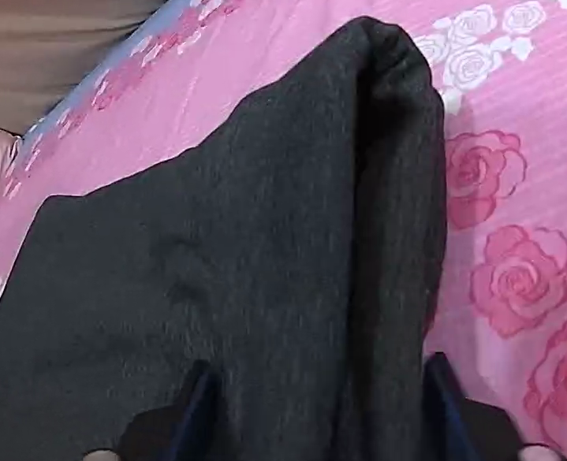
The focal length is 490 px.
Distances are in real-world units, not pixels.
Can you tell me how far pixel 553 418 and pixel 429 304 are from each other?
46 mm

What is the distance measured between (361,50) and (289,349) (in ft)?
0.283

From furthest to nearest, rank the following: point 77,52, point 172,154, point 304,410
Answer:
1. point 77,52
2. point 172,154
3. point 304,410

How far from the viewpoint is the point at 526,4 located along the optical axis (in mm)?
166

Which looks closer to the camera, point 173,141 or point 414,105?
point 414,105

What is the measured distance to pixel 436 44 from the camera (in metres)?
0.190

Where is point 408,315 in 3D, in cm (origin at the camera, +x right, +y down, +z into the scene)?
(3.0, 2.0, 11.2)

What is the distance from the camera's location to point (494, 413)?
0.084 meters

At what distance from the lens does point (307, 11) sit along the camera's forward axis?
11.46 inches

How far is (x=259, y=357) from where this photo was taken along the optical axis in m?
0.115

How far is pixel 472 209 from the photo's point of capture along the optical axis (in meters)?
0.137

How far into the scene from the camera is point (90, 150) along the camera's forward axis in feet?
1.445

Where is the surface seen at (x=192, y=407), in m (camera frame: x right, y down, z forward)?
(-0.020, 0.038, 0.099)

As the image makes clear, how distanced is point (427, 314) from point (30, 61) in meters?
0.754

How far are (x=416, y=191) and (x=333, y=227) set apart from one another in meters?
0.026

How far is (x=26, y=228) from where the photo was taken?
468 millimetres

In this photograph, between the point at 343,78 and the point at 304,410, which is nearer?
the point at 304,410

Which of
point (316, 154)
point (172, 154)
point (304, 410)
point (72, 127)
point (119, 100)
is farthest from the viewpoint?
point (72, 127)

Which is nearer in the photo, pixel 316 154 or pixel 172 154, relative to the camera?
pixel 316 154

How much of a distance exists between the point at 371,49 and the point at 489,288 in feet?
0.253

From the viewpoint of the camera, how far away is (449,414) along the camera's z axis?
0.087 meters

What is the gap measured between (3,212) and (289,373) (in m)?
0.654

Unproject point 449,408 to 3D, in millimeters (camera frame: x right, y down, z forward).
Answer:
(32, 35, 88)
